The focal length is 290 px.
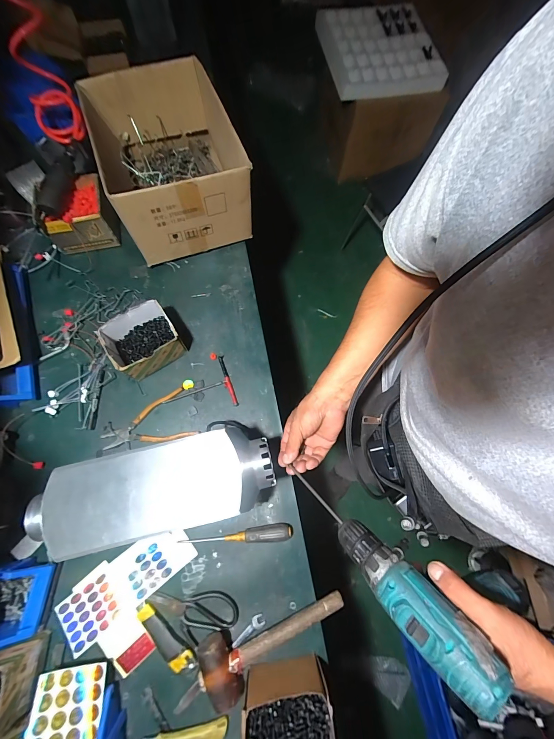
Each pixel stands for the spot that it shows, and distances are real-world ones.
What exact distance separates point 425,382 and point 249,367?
0.430 metres

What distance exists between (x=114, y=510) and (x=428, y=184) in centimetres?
54.6

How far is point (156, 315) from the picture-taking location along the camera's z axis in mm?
686

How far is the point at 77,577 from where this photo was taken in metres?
0.575

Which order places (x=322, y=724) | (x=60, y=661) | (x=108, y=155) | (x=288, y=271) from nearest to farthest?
1. (x=322, y=724)
2. (x=60, y=661)
3. (x=108, y=155)
4. (x=288, y=271)

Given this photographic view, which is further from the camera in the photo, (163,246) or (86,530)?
(163,246)

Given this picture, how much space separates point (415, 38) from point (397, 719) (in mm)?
2909

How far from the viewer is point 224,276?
0.772 m

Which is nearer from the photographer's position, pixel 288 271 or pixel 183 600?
pixel 183 600

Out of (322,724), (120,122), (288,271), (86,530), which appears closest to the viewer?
(86,530)

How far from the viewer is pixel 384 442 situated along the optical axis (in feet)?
1.328

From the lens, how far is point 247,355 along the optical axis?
0.710 meters

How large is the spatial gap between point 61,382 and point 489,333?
0.810m

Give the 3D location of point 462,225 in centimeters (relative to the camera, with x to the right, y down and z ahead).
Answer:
(14.2, -11.0, 22.4)

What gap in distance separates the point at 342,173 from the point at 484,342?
1648mm

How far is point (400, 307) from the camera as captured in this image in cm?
40.5

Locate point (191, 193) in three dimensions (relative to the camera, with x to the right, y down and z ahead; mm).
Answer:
(-180, -370, 614)

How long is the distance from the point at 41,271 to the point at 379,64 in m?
1.722

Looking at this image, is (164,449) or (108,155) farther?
(108,155)

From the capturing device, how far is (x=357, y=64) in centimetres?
135.0

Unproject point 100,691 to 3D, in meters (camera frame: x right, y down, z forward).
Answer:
(-0.303, 0.553, 0.503)

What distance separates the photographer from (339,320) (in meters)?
1.544

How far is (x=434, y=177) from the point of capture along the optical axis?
9.31 inches
